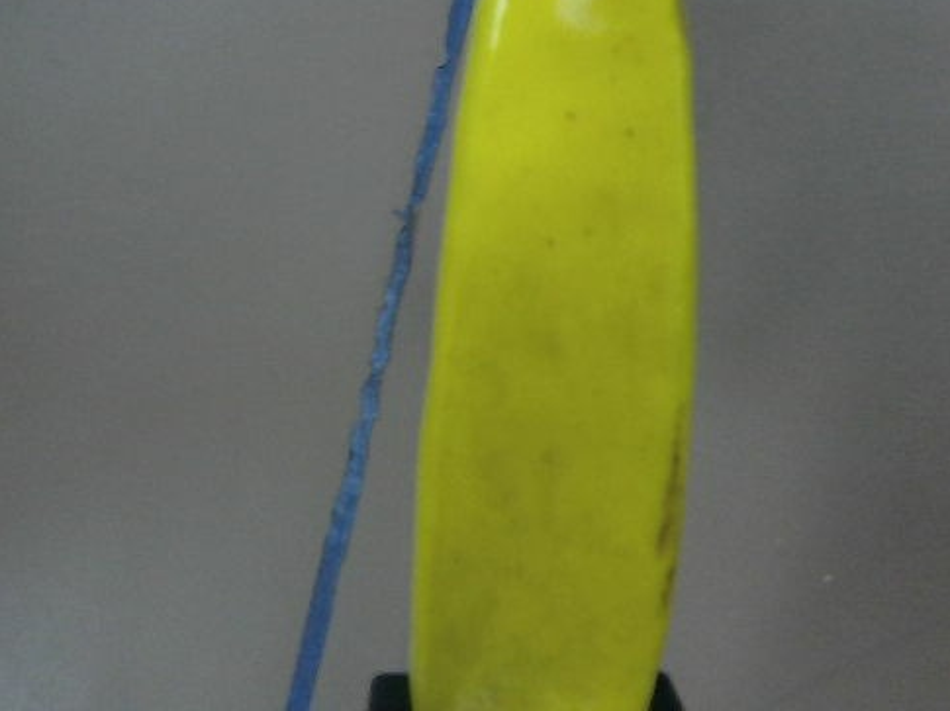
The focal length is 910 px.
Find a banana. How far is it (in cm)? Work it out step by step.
Position in the image: (563, 349)
Opposite edges: (439, 273), (693, 293)
Span in the image = √((693 − 439)² + (293 − 273)²) = 255 px
Real span ≈ 3.2 cm
Distance from the camera = focal length × real span ÷ span in the image = 910 × 3.2 ÷ 255 = 11.4 cm
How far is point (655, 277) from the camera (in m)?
0.108
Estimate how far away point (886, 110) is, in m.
0.291
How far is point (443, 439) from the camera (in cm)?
11.4
